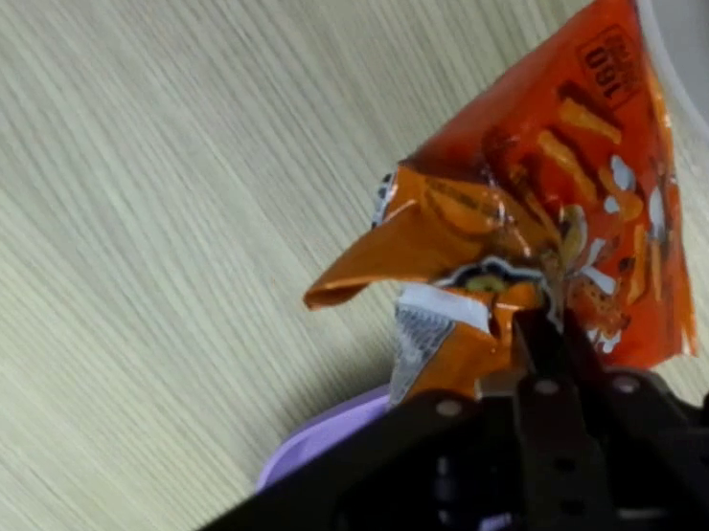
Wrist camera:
Query: is pixel (63, 120) nearer to camera compared to pixel (222, 453)
Result: yes
Query: is pixel (15, 13) closer than 0.11 metres to the camera
Result: no
Query: Please tell me the depth of pixel (273, 254) as seen from the camera. Tell me briefly.
Result: It's roughly 0.312 metres from the lens.
Query: Looking at this photo, what's the depth of pixel (202, 87)? Tell me briefly.
Result: Roughly 0.285 metres from the viewpoint.
